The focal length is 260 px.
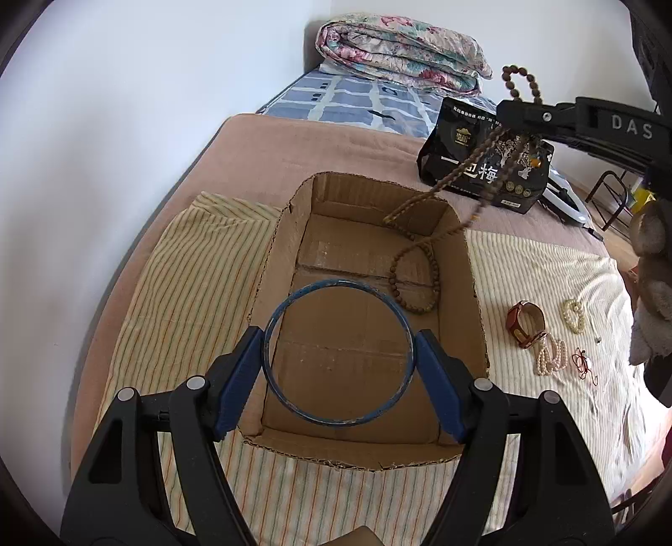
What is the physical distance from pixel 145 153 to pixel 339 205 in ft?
0.926

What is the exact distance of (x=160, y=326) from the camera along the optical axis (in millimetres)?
211

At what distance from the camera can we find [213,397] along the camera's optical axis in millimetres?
66

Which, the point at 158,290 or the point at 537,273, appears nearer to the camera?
the point at 158,290

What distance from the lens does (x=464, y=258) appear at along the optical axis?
23.2 cm

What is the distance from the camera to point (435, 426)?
0.605 ft

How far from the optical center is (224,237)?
28.0 centimetres

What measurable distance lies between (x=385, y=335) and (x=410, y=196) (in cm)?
15.5

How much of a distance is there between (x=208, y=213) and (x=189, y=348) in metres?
0.173

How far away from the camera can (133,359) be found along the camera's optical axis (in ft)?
0.610

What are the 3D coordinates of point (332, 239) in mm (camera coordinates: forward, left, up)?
(291, 5, 28)

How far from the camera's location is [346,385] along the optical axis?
0.665ft

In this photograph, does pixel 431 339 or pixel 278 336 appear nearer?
pixel 431 339

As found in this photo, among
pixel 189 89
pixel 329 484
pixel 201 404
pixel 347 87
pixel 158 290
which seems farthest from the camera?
pixel 347 87

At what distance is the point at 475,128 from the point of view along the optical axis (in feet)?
1.059

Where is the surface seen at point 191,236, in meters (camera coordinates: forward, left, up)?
(0.281, 0.180, 0.035)

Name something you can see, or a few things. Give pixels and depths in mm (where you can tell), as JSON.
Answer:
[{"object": "striped cloth", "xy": [546, 269], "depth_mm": 314}, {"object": "open cardboard box", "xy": [453, 280], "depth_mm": 241}, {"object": "pale bead bracelet", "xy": [574, 315]}, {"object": "blue bangle", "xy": [294, 410]}, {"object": "pink pearl bracelet", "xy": [550, 357]}, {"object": "bead strand", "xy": [414, 269]}]

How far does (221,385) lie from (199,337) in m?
0.172
